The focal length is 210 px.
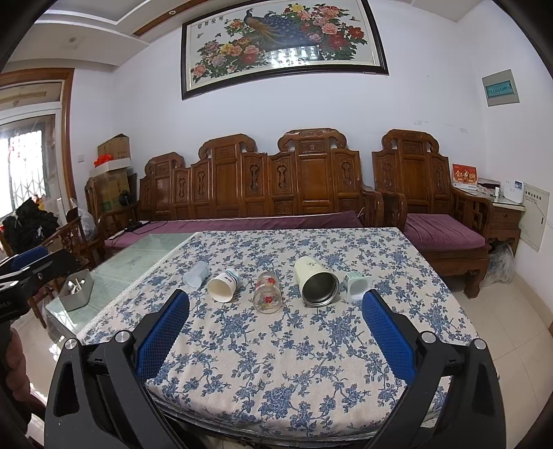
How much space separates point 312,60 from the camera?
1269mm

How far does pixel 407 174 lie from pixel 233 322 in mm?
1573

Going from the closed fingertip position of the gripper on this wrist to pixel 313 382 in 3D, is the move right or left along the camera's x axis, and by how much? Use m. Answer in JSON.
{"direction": "right", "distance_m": 0.062}

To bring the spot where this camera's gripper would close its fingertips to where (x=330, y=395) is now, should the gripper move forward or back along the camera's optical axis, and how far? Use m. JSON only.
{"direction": "forward", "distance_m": 0.127}

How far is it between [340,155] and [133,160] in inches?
85.19

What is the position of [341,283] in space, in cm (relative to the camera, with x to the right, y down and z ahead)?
(18.0, 13.6, 55.0)

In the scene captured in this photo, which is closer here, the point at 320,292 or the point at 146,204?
the point at 320,292

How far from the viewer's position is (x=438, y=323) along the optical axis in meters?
0.335

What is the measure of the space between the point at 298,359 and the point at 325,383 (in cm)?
7.2

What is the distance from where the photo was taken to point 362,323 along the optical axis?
39.8 cm

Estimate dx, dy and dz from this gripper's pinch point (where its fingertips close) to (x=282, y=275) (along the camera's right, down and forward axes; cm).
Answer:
(2.1, 8.9, 49.6)

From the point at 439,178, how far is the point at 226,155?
69.20 inches

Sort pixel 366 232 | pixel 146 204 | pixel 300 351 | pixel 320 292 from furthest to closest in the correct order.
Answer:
pixel 146 204, pixel 366 232, pixel 320 292, pixel 300 351

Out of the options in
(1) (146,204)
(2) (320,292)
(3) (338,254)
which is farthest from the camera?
(1) (146,204)

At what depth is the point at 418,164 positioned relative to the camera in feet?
4.329

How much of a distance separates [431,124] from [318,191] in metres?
1.166

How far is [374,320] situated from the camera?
0.095 m

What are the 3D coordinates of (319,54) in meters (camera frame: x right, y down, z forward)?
(0.356, -1.437, 1.234)

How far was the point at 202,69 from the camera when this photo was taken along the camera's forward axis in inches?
56.74

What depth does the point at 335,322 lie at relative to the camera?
0.418 meters

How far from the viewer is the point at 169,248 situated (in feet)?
2.963

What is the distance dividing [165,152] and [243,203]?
1.030 meters

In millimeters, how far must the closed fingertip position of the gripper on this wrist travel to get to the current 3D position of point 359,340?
331

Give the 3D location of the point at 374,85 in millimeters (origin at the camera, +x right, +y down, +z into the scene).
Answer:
(780, -1167, 1244)

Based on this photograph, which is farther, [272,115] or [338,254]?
[272,115]

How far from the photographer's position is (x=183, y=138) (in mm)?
1728

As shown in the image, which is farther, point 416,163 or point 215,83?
point 215,83
